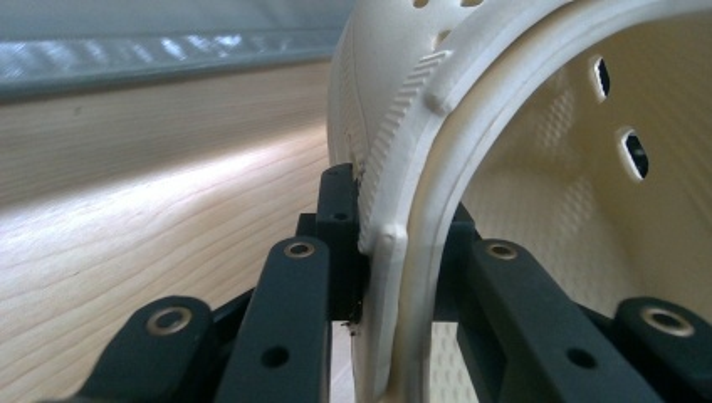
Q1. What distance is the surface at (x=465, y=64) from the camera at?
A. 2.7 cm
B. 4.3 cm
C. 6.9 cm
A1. C.

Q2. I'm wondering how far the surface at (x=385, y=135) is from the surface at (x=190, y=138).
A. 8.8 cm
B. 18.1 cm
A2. B.

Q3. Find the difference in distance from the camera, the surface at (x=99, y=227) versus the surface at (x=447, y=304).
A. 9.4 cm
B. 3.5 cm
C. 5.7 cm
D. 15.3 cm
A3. A.

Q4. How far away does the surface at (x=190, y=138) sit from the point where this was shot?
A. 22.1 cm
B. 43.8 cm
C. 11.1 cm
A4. A.

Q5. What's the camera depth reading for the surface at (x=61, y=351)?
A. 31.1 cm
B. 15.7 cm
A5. B.

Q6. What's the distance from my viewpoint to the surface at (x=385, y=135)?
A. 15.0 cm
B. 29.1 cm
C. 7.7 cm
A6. C.

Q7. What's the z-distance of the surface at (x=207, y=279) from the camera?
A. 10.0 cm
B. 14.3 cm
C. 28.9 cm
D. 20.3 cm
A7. D.

